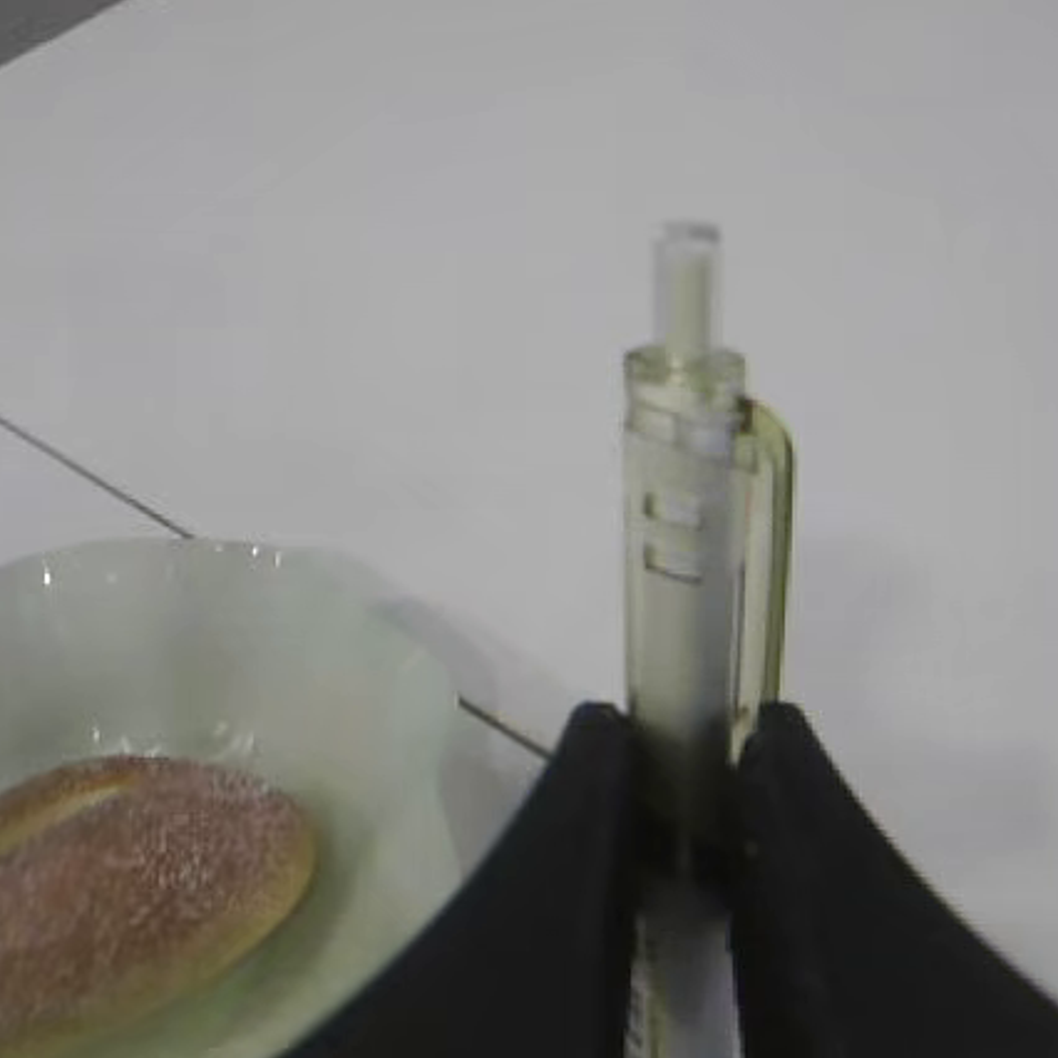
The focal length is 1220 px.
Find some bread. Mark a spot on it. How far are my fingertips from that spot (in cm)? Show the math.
Where the fingertips would meet: pixel (678, 740), depth ≈ 12.1 cm
Bread: pixel (108, 885), depth ≈ 30.6 cm
Forward = object depth - fingertip depth = 30.6 - 12.1 = 18.5 cm
Right of the fingertips ≈ -14.4 cm
Down from the fingertips ≈ 7.4 cm
Distance = √(forward² + right² + down²) = √(18.5² + (-14.4)² + 7.4²) = 24.6 cm
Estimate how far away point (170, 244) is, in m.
0.592
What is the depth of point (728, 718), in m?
0.113
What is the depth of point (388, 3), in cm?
74.2
